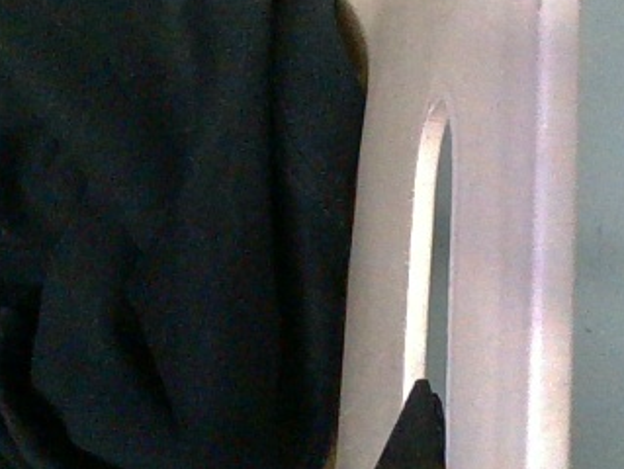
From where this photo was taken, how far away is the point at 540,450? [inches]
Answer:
approx. 2.5 in
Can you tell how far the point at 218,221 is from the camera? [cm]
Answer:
approx. 19.3 cm
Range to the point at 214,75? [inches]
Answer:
approx. 7.9 in
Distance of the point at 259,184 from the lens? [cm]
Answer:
approx. 19.5 cm
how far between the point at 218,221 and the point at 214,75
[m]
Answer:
approx. 0.039 m
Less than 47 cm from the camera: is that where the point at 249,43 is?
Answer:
yes
